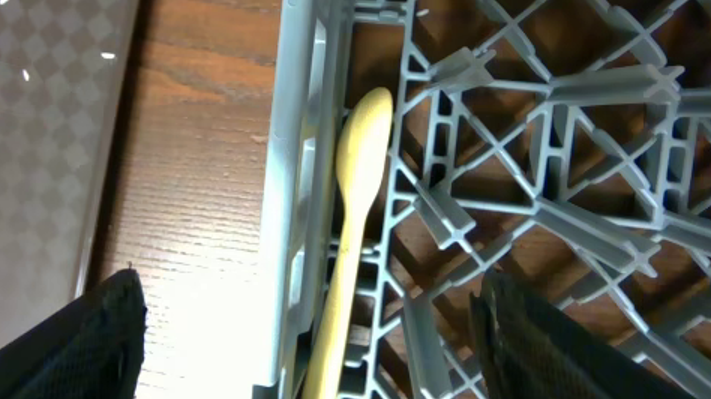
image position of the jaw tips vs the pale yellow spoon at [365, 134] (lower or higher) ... Lower.
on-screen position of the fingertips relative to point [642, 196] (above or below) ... Below.
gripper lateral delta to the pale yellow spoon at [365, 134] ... 0.026 metres right.
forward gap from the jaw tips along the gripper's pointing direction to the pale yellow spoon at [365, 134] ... 0.117 metres.
